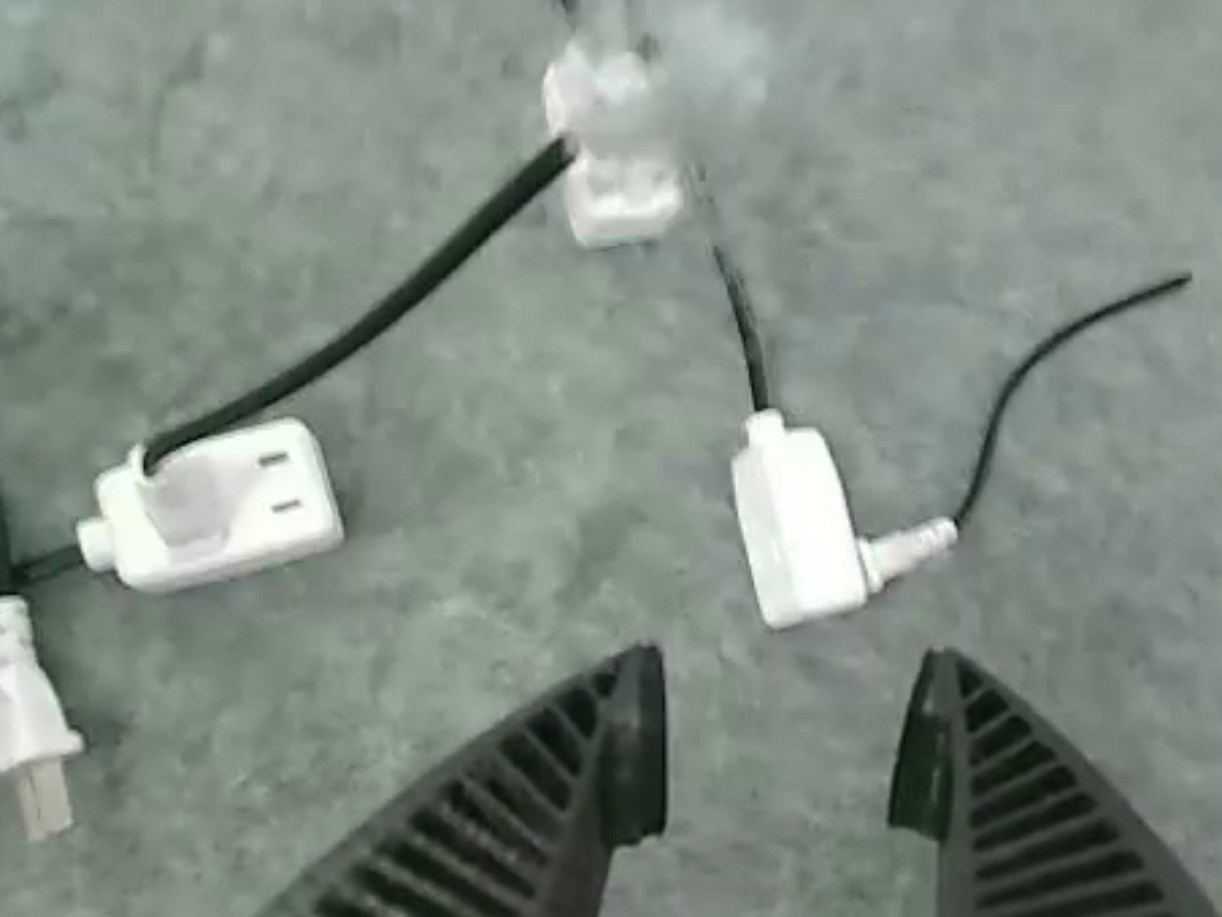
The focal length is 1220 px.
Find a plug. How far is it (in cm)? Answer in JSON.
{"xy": [25, 726], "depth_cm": 26.6}
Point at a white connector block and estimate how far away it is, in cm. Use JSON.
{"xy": [236, 507], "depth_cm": 28.6}
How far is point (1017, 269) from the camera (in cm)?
39.6
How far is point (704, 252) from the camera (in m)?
0.363
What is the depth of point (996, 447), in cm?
37.6
